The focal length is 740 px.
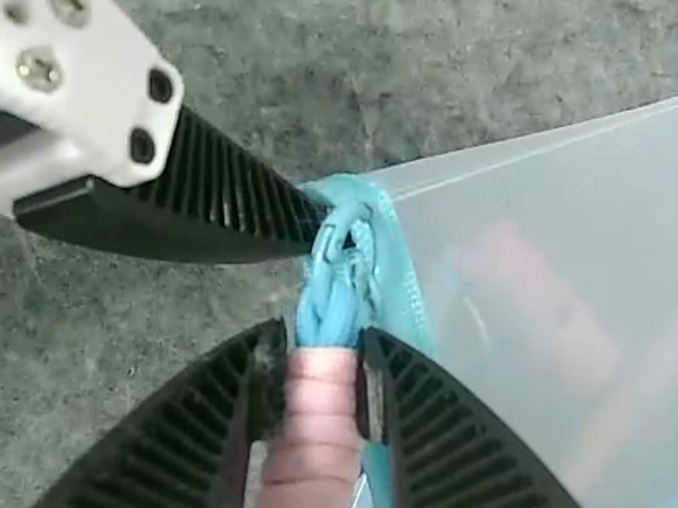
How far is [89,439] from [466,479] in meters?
0.157

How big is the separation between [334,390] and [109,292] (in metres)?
0.115

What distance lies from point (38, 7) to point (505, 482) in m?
0.085

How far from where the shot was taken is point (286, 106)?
0.241 meters

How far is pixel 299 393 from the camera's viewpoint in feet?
0.447

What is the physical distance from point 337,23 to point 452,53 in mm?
41

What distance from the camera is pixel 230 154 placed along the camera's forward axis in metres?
0.140

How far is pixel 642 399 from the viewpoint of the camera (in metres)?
0.249

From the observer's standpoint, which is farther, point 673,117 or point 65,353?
point 673,117

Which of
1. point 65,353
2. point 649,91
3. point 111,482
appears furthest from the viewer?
point 649,91

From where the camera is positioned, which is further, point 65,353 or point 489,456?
point 65,353

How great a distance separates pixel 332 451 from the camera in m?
0.134

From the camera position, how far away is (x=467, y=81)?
251mm

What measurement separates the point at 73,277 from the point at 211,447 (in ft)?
0.454

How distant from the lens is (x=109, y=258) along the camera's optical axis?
0.229 m

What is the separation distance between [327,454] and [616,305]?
0.479 ft

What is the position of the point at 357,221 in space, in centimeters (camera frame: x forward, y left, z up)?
(15.1, -0.4, 0.7)

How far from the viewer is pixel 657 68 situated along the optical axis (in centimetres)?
26.4

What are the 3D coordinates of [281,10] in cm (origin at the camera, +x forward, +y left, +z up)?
(24.3, 1.9, 8.0)

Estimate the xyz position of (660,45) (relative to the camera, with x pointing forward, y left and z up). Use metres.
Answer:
(0.265, -0.117, 0.076)

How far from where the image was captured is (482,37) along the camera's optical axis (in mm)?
254

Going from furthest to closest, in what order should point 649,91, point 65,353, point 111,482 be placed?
point 649,91, point 65,353, point 111,482

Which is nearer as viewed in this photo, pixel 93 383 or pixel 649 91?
pixel 93 383
